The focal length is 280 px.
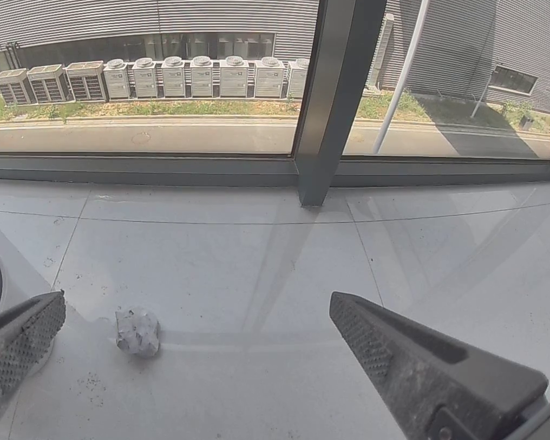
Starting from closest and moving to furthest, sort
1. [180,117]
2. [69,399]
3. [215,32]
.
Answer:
[69,399]
[215,32]
[180,117]

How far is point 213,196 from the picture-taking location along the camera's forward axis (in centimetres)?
78.9

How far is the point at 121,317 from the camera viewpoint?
474 millimetres

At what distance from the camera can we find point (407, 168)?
935 millimetres

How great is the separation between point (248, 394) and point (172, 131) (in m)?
0.688

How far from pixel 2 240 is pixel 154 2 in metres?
0.748

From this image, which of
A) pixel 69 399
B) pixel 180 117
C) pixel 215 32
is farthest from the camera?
pixel 180 117

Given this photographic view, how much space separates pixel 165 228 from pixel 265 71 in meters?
0.486

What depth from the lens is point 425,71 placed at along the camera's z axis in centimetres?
74.7

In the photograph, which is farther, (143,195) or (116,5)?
(143,195)

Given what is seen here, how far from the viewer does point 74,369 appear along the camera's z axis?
0.441 meters

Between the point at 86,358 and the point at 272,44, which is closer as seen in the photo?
the point at 86,358

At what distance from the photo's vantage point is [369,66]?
51.3cm

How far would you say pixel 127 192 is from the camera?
0.735 metres

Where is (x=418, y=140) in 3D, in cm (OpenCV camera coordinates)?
(51.1, -25.1, 94.6)

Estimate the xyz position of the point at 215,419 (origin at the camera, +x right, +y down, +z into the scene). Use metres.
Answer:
(-0.084, 0.368, 0.466)

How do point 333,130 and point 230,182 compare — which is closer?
point 333,130

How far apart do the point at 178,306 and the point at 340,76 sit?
1.916 ft

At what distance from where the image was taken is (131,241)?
647 mm

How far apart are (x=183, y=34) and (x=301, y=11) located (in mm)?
290

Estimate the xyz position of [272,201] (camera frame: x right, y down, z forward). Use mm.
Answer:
(-7, -53, 815)

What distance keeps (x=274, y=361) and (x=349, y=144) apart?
660 mm

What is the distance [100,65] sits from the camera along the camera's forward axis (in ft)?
1.814
